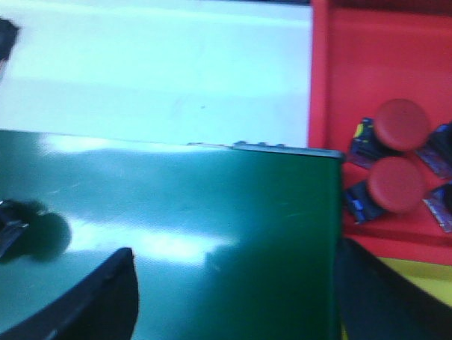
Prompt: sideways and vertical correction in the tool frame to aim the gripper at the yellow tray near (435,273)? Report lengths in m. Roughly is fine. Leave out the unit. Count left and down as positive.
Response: [-0.16, 0.11]

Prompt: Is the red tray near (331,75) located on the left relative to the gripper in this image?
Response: Nope.

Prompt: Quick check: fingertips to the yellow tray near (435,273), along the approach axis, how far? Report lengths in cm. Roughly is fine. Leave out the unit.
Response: 15

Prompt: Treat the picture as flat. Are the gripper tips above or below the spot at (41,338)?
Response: Above.

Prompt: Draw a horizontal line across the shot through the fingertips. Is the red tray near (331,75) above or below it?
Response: Above.

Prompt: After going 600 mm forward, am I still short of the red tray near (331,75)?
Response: Nope.

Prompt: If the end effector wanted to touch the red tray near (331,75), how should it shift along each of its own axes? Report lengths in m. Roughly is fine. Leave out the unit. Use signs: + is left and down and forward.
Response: [-0.09, -0.03, 0.26]

